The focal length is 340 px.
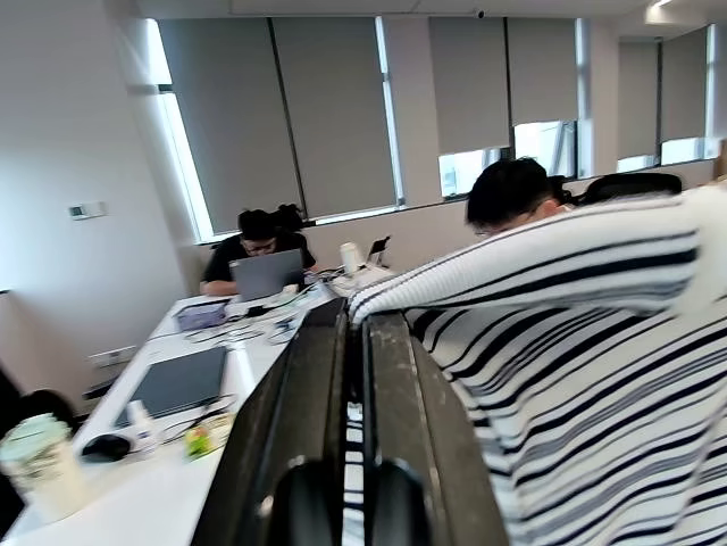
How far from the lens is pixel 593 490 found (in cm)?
11.6

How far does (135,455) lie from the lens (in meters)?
0.69

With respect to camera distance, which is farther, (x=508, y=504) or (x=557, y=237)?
(x=508, y=504)

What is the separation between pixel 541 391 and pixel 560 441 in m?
0.02

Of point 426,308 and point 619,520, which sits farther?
point 619,520

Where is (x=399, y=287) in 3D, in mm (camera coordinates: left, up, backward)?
(-8, 1, -87)

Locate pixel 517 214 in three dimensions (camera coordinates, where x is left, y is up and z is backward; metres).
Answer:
(-0.395, 0.204, -0.898)

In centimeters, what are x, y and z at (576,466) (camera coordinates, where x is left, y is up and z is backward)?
(-7.0, -5.8, -11.4)

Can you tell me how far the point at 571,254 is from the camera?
0.273 feet

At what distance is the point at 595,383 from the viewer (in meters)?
0.11

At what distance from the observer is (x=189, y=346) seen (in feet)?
4.15

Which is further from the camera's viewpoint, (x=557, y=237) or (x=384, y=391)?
(x=557, y=237)

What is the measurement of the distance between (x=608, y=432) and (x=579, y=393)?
2.0 cm

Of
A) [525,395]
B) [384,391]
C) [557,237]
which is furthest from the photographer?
[525,395]

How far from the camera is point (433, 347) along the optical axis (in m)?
0.10

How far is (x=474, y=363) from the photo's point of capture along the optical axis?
0.10 metres

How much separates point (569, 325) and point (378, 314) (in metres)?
0.06

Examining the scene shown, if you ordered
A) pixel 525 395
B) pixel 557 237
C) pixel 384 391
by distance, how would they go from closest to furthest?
pixel 384 391
pixel 557 237
pixel 525 395

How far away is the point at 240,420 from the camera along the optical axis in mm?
60

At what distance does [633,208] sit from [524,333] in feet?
0.13

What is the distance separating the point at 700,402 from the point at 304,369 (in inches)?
5.04

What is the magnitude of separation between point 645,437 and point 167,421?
35.72 inches

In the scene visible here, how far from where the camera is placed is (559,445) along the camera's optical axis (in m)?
0.11
